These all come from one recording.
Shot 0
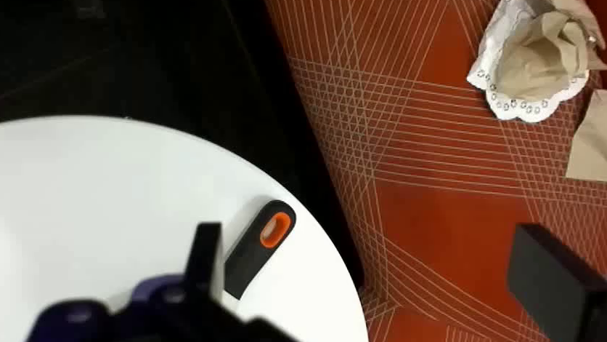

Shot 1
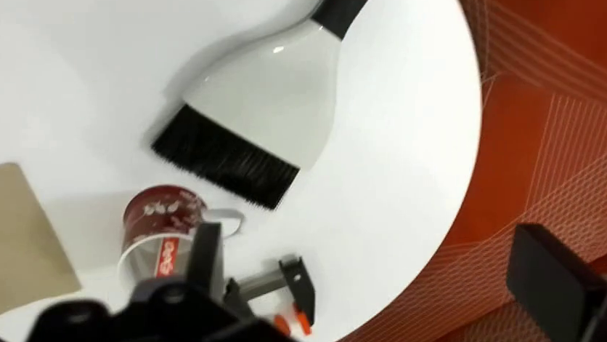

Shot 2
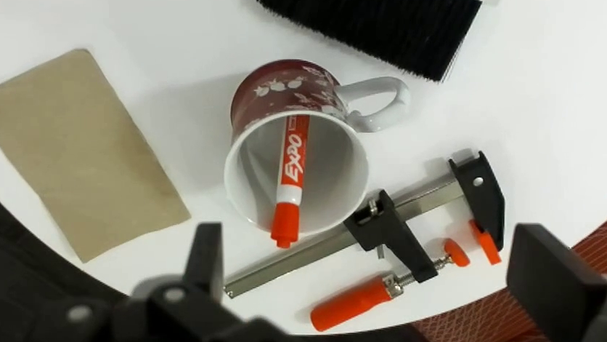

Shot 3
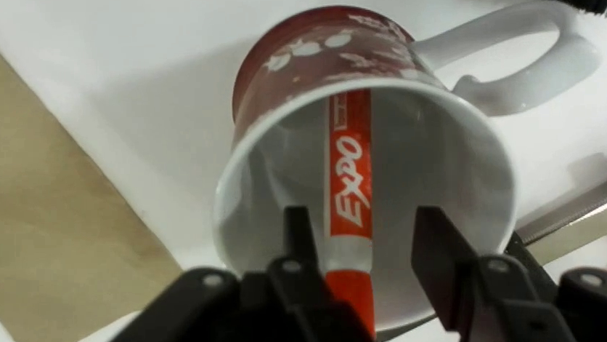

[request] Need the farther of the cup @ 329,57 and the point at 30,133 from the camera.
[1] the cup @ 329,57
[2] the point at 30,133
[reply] 2
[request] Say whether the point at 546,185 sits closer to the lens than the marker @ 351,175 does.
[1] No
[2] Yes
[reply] 1
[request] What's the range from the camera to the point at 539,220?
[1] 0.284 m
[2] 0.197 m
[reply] 1
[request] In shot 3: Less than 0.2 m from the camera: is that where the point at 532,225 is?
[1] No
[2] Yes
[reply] 1
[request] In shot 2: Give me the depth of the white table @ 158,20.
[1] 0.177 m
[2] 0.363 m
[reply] 2
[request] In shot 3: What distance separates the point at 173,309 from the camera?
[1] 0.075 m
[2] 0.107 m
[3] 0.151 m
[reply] 2
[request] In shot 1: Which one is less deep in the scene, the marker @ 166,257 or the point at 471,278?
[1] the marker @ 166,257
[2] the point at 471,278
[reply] 1
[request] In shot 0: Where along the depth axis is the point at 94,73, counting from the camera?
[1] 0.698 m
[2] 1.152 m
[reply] 2
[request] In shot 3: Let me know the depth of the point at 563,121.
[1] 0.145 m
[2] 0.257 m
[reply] 2
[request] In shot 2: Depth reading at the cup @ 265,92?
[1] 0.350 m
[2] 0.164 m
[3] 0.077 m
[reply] 1
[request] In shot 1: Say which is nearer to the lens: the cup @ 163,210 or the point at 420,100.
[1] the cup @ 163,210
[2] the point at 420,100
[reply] 1
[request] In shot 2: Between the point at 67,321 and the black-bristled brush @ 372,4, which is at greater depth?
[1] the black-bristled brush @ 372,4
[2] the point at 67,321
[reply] 1
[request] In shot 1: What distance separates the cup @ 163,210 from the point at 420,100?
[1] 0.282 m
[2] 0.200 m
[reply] 1
